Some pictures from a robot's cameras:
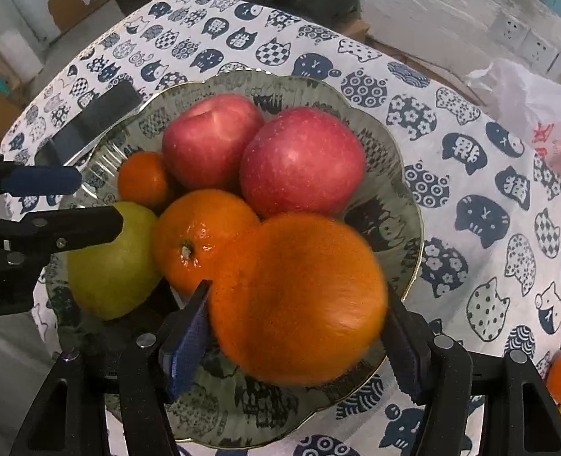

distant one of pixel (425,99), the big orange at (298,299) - Pixel (425,99)
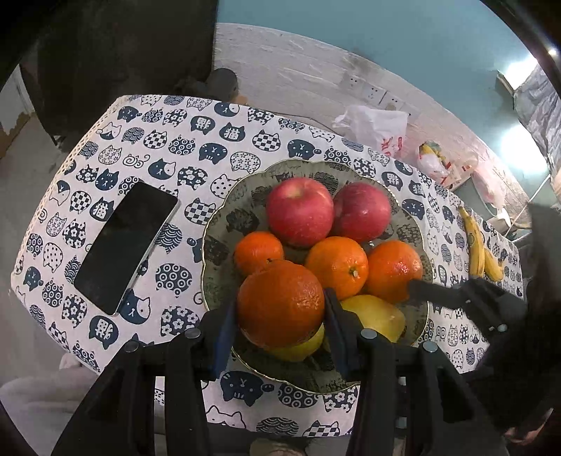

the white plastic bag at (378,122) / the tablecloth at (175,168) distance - 65.8 cm
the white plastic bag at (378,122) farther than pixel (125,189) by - 37.5 cm
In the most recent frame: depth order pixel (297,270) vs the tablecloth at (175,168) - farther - The tablecloth at (175,168)
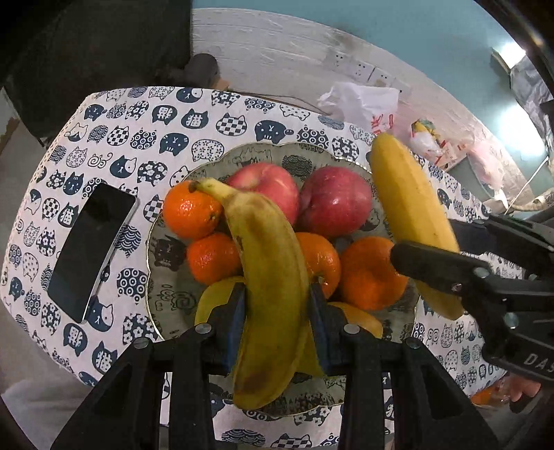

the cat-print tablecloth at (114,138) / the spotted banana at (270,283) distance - 30.1 cm
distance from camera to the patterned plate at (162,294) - 14.8 cm
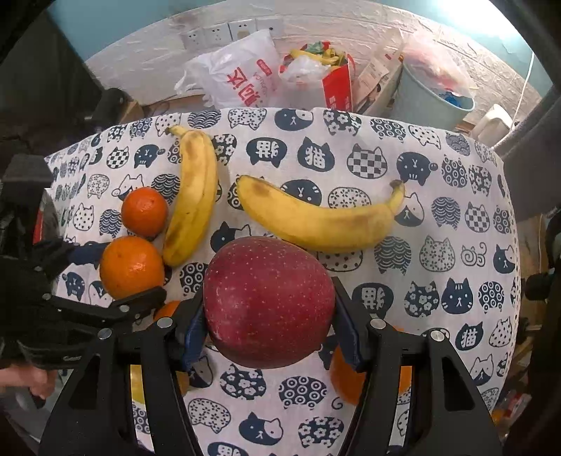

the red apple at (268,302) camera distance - 7.9 cm
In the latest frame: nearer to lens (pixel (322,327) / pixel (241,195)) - Pixel (322,327)
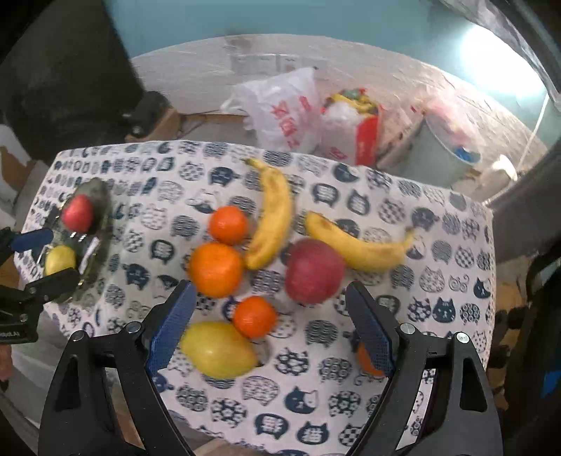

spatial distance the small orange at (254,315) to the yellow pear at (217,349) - 5.3 cm
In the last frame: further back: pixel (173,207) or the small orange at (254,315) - Pixel (173,207)
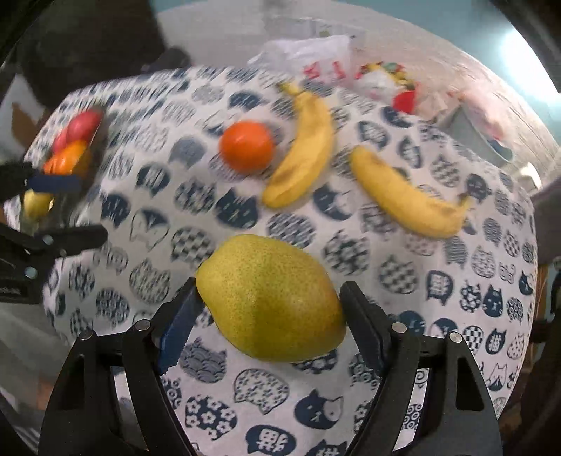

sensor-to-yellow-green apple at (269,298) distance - 8.8 cm
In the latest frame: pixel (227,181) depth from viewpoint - 20.0 cm
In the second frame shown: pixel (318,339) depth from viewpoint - 16.0 cm
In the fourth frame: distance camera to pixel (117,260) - 14.4 cm
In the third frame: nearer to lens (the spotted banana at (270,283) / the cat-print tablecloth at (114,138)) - The spotted banana
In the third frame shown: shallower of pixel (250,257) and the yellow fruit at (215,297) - Pixel (250,257)
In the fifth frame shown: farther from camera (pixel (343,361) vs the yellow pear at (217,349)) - Pixel (343,361)
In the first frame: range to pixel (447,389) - 5.4 cm
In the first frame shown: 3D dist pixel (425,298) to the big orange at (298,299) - 10.2 cm
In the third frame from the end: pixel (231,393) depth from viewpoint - 15.0 cm
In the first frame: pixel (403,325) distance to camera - 8.3 cm
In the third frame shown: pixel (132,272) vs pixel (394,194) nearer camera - Pixel (394,194)
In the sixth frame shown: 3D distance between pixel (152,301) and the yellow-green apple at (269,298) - 13.4 cm
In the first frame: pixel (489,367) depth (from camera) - 6.1 cm
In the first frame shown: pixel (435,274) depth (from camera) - 14.7 cm
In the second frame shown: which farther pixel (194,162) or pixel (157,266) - Pixel (194,162)
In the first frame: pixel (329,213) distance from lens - 14.3 cm
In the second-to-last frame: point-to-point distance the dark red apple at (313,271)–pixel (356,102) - 60.4 cm
